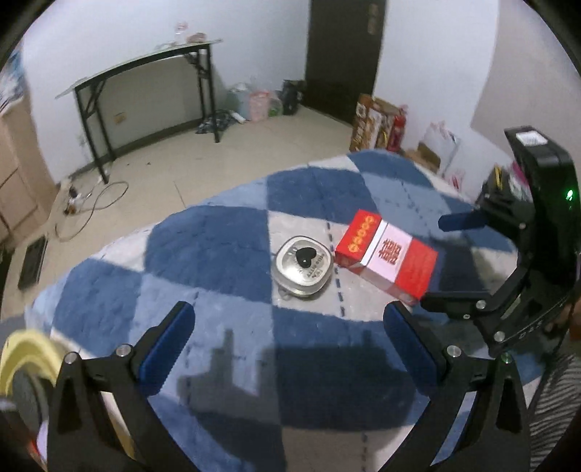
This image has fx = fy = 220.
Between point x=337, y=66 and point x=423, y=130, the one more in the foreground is point x=423, y=130.
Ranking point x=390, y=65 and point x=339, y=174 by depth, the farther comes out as point x=390, y=65.
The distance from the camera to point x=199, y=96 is 1.35 m.
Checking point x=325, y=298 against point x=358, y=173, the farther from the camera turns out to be point x=358, y=173.
